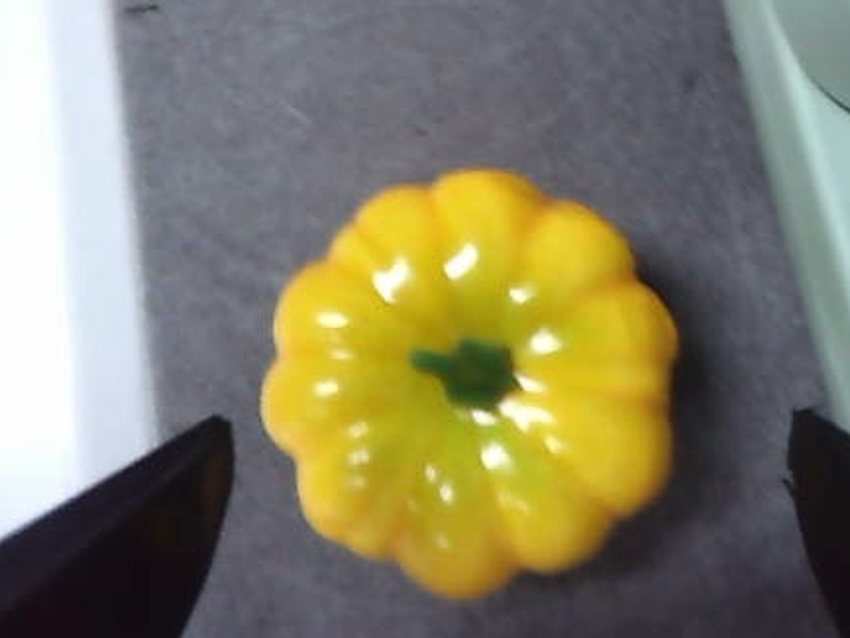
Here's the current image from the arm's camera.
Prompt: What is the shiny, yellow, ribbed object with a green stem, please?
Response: It appears to be a toy pumpkin.

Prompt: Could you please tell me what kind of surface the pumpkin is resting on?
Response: The pumpkin is resting on a flat grey surface.

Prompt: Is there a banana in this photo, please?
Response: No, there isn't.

Prompt: Left/right offset of the pumpkin at (470, 381) with respect to the end effector (mm)? Number only. Positive means left.
Response: +8

